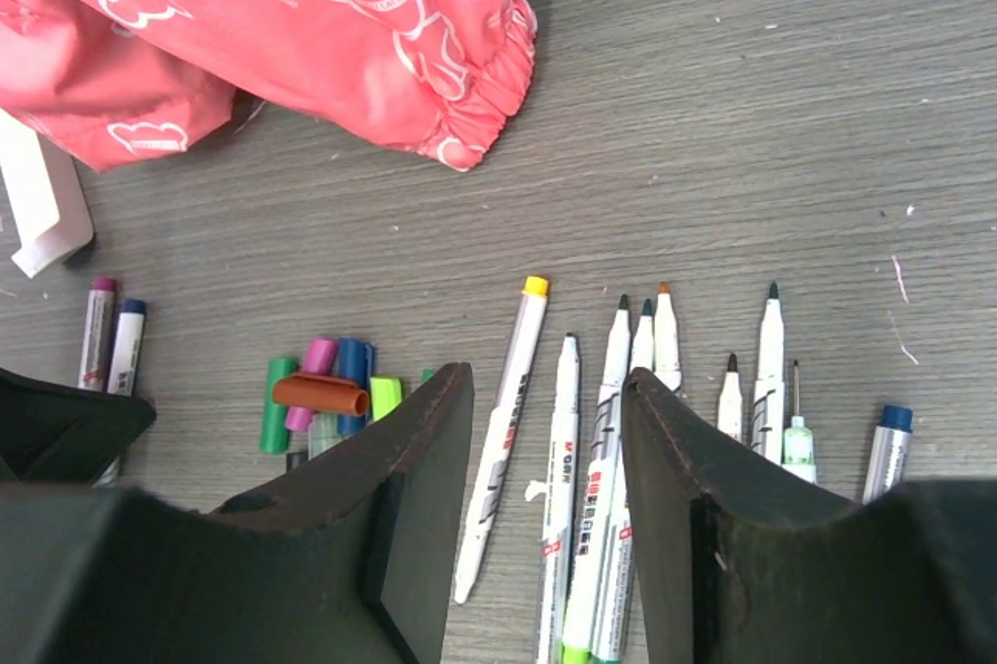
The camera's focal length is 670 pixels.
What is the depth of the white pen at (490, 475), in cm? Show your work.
True size ≈ 13.0 cm
Edge pixels: (459, 603), (539, 277)
Size in pixels = sqrt((539 - 459)^2 + (603 - 277)^2) = 336 px
Depth = focal length * true size / size in pixels = 670 * 13.0 / 336 = 25.9 cm
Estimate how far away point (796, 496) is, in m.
0.07
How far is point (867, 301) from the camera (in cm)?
23.2
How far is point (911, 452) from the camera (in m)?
0.22
